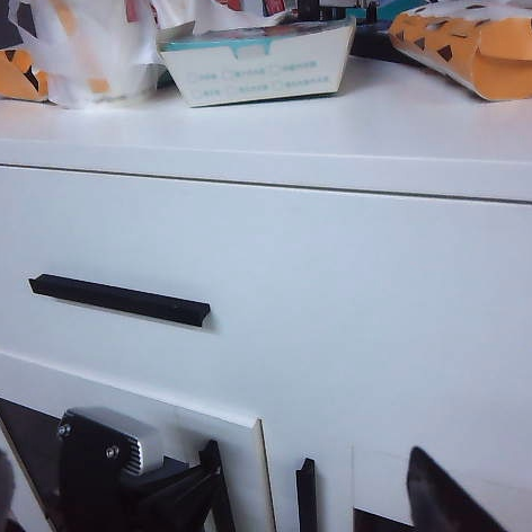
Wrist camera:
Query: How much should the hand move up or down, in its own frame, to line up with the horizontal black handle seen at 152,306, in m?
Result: Down 0.125 metres.
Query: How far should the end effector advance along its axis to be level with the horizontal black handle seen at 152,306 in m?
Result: Approximately 0.214 metres.
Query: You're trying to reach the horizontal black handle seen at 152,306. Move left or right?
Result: Left.
